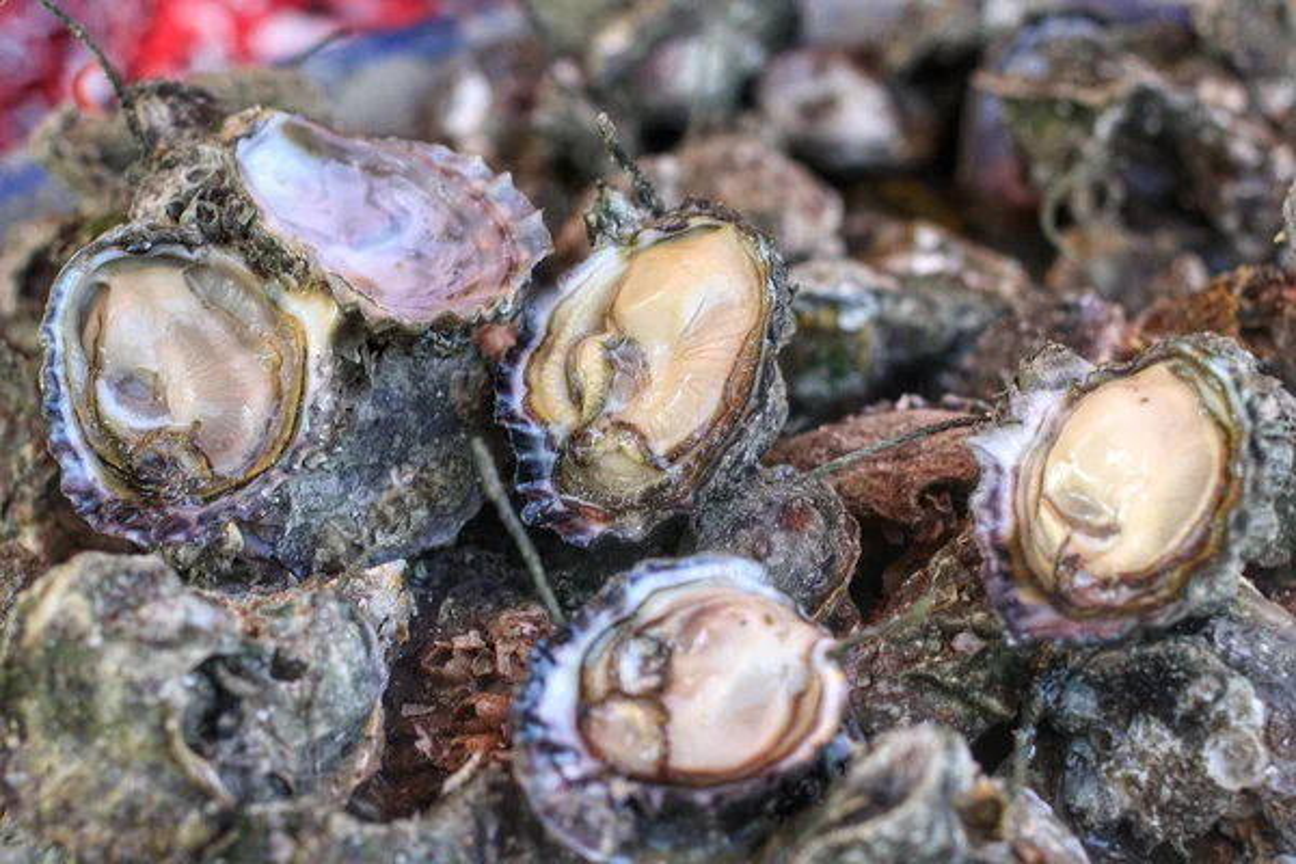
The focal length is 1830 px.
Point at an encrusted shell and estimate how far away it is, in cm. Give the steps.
Location: (679, 461)
Edges: (532, 521), (770, 245)
Apparent span = sqrt((770 - 532)**2 + (521 - 245)**2) = 364 px
Real span ~ 6.1 cm
Distance from the camera = focal length * real span / apparent span = 1830 * 6.1 / 364 = 30.7 cm
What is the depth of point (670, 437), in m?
0.308
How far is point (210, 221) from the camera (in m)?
0.308
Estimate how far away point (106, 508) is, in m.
0.299
